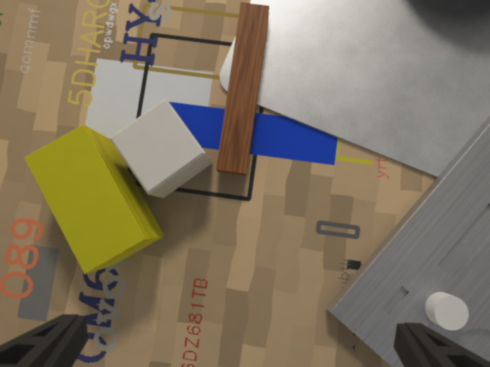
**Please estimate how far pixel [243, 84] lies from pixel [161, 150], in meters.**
about 0.075 meters

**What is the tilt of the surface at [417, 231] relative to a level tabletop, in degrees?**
about 0°

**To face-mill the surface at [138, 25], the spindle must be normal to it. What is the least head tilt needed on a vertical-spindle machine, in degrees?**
about 0°

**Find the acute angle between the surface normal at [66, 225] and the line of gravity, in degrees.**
about 0°

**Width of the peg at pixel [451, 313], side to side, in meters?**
about 0.021 meters

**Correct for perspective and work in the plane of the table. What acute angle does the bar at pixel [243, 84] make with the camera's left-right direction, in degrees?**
about 82°

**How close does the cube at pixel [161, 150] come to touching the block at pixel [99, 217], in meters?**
about 0.008 meters

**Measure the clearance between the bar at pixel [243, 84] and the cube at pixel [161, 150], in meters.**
about 0.005 meters

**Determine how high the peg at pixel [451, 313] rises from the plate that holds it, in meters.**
about 0.013 meters

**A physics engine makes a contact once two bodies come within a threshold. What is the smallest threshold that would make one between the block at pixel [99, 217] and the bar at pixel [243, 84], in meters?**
about 0.055 meters

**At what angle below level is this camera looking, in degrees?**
about 85°

